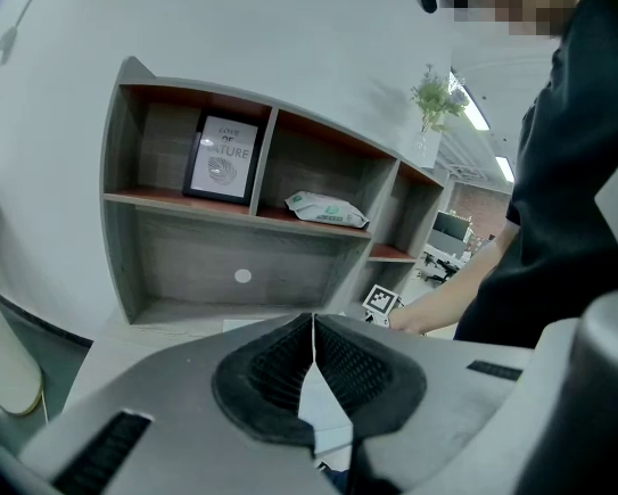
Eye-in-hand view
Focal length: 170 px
Is it point (x=209, y=224) or point (x=255, y=124) that's closer to the camera? Tell me briefly.
The closer one is point (x=255, y=124).

Seen from the camera, which is farther off, point (x=369, y=220) or point (x=172, y=194)? Tell me briefly.
It's point (x=369, y=220).

How much distance lies between point (x=255, y=124) and the small plant at (x=437, y=102), point to point? Tell me briefly.
Roughly 49.6 centimetres.

the depth at the small plant at (x=437, y=102)? Tell me briefly.
The small plant at (x=437, y=102) sits about 30.7 centimetres away.

Looking at this photo, what's the depth of point (x=217, y=179)? Tell me briefly.
Somewhere near 34.3 centimetres.

How far is point (x=353, y=140) from point (x=209, y=224)? Tell me briefly.
Just about 41.0 centimetres.

i need the depth for point (x=223, y=173)
Tell me briefly.
Approximately 34.5 centimetres.

Guess how far point (x=353, y=140) is from the lens. Tell me briefly.
It's roughly 33.4 centimetres from the lens.

